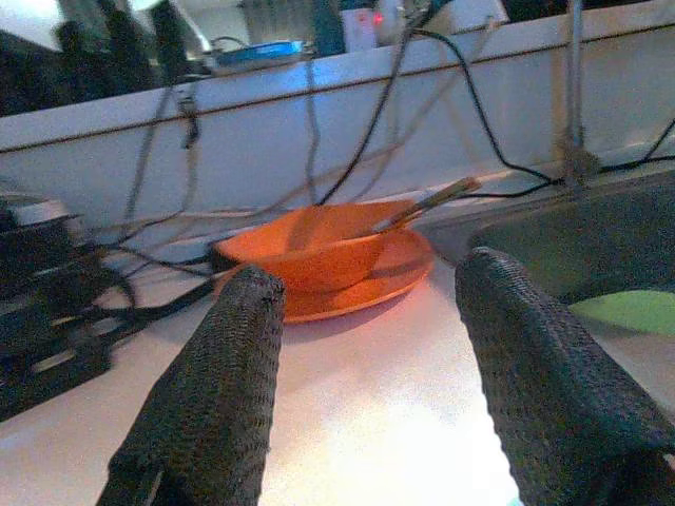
nearer to lens (the point at (378, 62) / the point at (34, 334)) = The point at (34, 334).
the point at (469, 57) range from camera = 56 cm.
the matching orange plate seen at (396, 276) camera distance = 42 cm.
sensor-to-utensil handle seen at (427, 200) distance = 35 cm.
farther object (the point at (12, 361) | the point at (517, 389)) = The point at (12, 361).
the point at (275, 31) z-depth = 60 cm.
distance between the point at (469, 57) and the matching orange plate seen at (396, 276) = 34 cm.
